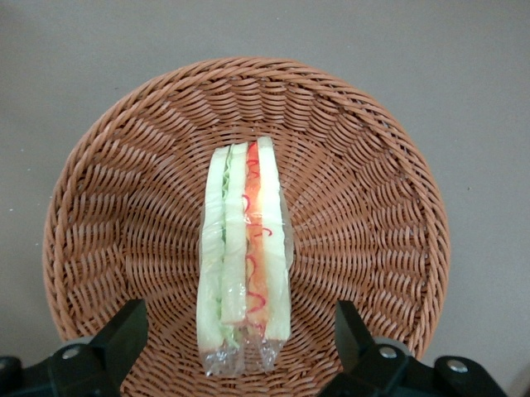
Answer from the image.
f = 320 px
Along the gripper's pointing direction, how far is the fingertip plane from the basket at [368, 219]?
about 115 millimeters
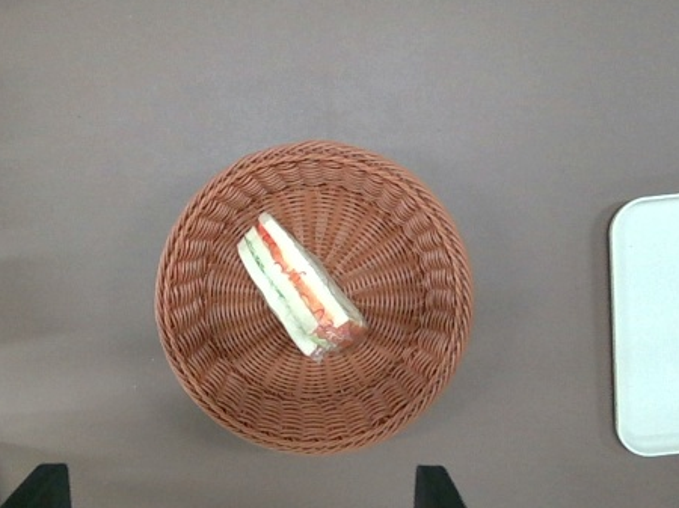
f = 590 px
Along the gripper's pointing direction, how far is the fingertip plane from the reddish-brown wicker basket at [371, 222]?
about 419 millimeters
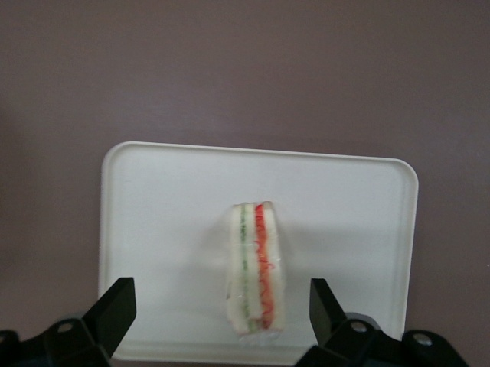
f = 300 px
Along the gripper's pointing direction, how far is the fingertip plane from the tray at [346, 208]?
about 206 millimeters
